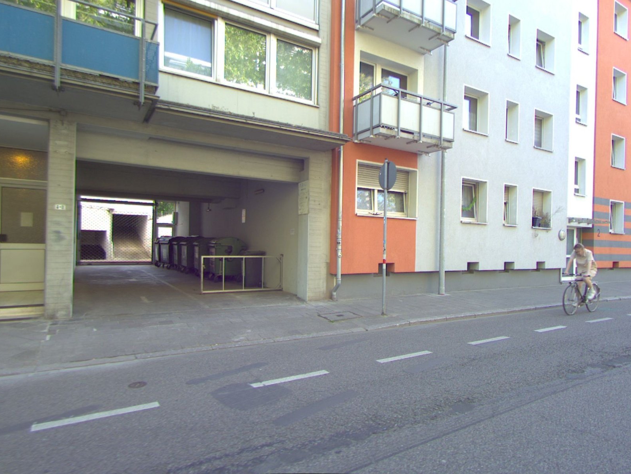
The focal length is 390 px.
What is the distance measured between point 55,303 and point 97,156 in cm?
277

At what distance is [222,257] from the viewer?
1250 cm

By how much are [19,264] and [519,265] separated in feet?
48.0

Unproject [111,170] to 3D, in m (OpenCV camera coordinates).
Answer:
(-6.22, -1.96, 11.77)

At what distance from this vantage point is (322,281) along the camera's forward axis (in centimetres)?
958

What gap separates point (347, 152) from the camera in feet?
32.0

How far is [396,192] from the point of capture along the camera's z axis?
1159cm

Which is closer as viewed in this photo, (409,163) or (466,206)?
(409,163)

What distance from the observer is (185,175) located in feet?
42.3

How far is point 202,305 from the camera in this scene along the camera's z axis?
322 inches

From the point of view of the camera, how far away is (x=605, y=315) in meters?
8.75

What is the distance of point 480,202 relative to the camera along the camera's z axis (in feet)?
41.8

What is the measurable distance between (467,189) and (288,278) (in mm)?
6920

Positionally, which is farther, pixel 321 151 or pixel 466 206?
pixel 466 206

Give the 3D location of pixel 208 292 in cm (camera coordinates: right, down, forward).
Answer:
(-268, 133, 970)

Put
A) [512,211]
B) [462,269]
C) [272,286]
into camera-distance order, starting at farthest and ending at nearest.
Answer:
1. [512,211]
2. [462,269]
3. [272,286]

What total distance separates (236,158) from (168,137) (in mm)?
1548

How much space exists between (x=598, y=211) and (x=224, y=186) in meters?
15.5

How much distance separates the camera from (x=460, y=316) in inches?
337

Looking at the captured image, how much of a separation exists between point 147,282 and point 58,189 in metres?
5.11

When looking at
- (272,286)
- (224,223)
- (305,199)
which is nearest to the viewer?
(305,199)

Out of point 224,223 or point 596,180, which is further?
point 596,180

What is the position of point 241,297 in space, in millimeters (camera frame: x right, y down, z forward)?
(-1730, 1358, 9067)
